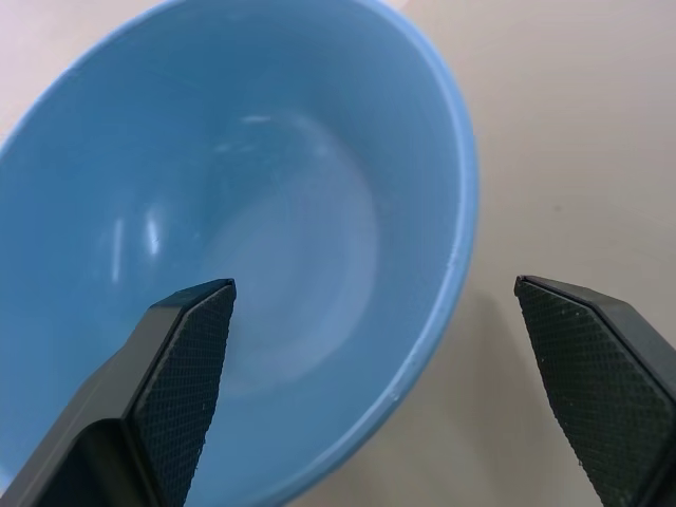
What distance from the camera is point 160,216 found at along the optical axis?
158mm

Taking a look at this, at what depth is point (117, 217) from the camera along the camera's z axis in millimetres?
156

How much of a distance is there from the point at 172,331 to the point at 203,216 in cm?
9.4

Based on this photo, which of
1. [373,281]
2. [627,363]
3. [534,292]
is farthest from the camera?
[373,281]

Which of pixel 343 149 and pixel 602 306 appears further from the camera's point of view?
pixel 343 149

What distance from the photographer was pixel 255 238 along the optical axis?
148mm

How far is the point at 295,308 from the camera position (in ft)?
0.440

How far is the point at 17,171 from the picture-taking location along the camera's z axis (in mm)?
139

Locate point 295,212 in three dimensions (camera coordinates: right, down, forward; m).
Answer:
(-0.015, -0.014, 0.145)

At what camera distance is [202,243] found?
15.5cm

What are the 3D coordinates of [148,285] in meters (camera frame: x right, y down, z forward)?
(-0.069, 0.011, 0.150)

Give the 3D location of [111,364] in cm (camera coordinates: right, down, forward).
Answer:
(-3.5, 1.7, 6.4)

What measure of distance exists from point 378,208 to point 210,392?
0.244 ft

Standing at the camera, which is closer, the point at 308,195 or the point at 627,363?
the point at 627,363

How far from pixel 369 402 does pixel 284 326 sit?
6.5cm

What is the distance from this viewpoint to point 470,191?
8.4 cm

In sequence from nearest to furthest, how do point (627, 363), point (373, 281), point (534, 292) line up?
point (627, 363) < point (534, 292) < point (373, 281)

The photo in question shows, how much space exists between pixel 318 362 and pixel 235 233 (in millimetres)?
58

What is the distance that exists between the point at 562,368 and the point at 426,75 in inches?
2.60

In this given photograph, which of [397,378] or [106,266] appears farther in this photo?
[106,266]

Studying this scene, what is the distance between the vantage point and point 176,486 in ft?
0.221

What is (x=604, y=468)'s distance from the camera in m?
0.070

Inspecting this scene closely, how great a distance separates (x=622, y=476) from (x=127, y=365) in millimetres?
80
